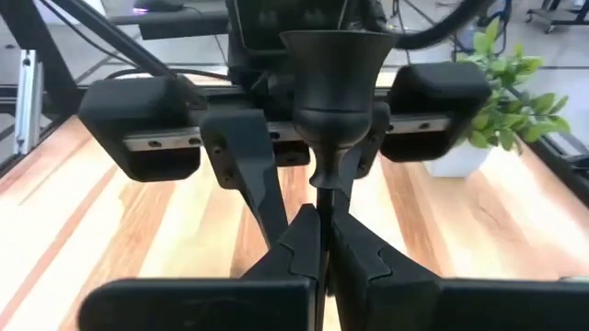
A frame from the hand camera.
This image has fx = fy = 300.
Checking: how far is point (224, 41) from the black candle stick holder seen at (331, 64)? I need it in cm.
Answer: approximately 81.4 cm
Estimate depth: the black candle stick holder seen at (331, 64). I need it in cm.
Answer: approximately 8.2 cm
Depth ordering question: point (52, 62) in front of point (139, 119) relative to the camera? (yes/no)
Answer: no
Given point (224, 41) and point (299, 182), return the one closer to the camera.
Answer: point (299, 182)
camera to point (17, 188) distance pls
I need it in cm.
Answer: approximately 37.1 cm
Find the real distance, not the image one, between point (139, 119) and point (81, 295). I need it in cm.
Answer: approximately 23.0 cm
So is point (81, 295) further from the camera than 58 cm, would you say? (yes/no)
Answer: no
